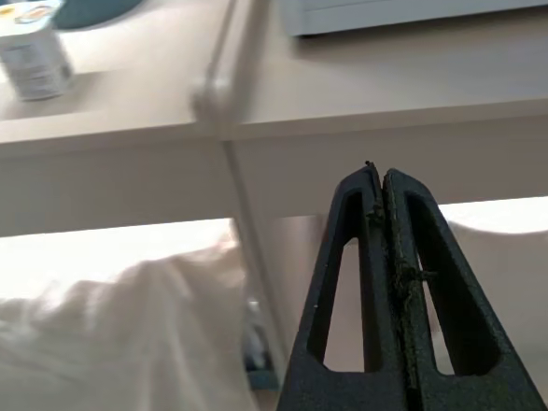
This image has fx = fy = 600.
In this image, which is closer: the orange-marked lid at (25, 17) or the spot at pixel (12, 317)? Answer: That would be the orange-marked lid at (25, 17).
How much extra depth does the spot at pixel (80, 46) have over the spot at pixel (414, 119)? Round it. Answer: by 16 cm
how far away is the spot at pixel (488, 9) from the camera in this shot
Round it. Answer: Roughly 49 cm.
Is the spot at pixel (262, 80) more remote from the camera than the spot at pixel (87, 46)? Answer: No
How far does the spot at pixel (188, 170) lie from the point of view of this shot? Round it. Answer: Depth: 50 cm.
